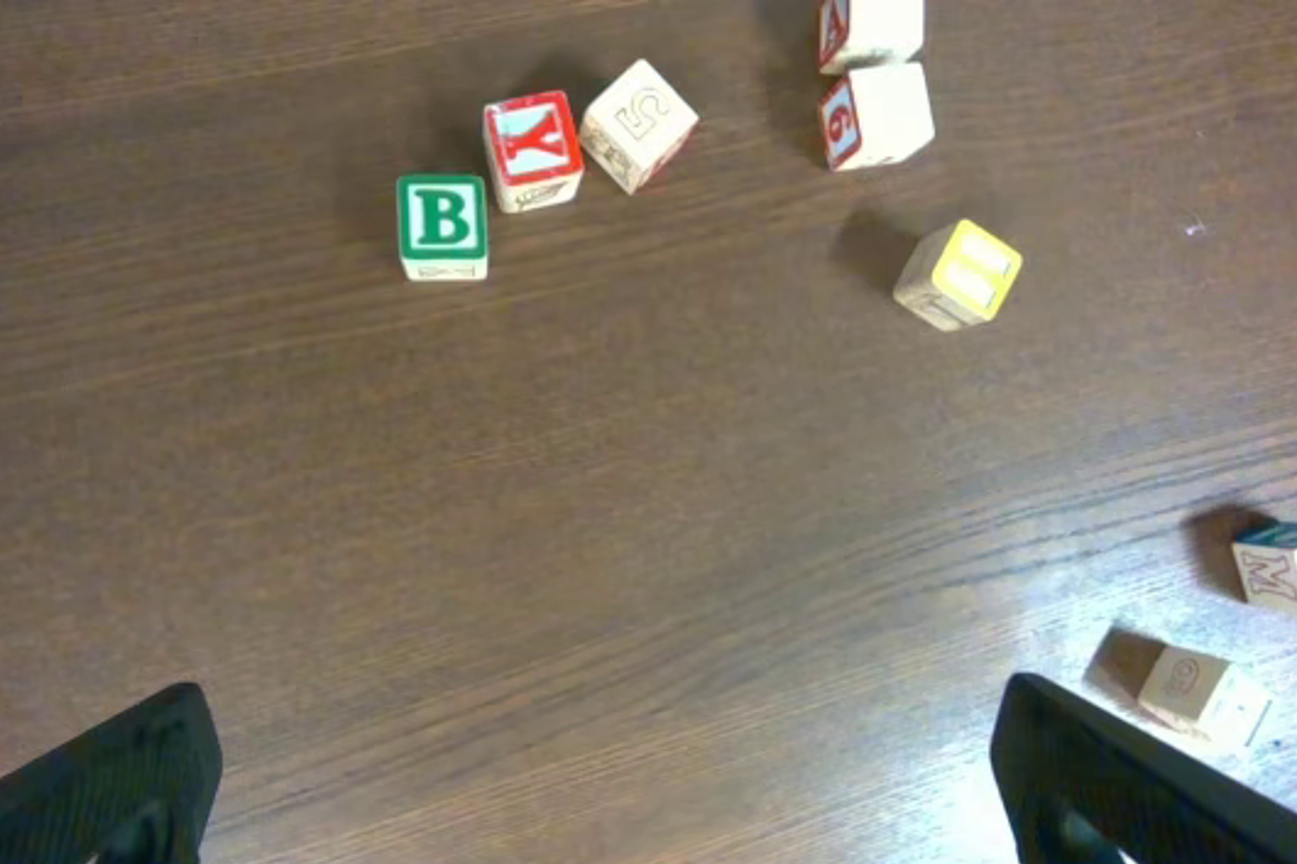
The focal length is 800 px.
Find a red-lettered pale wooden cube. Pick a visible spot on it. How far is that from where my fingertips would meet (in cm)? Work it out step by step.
Where the fingertips would meet: pixel (604, 723), depth ≈ 9.5 cm
Red-lettered pale wooden cube: pixel (879, 123), depth ≈ 30.3 cm
Ahead = object depth − fingertip depth = 30.3 − 9.5 = 20.8 cm
Right of the fingertips ≈ 10.3 cm
Down from the fingertips ≈ -15.6 cm
Distance = √(ahead² + right² + down²) = √(20.8² + 10.3² + (-15.6)²) = 28.0 cm
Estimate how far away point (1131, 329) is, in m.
0.351
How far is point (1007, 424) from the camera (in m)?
0.340
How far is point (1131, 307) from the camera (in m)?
0.352
